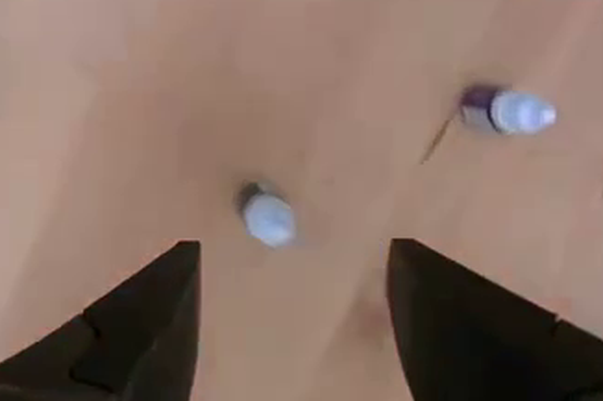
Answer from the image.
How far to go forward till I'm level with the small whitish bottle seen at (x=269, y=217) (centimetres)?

12.2 centimetres

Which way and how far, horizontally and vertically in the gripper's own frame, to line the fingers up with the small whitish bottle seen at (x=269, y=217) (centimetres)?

right 0.8 centimetres; down 4.7 centimetres

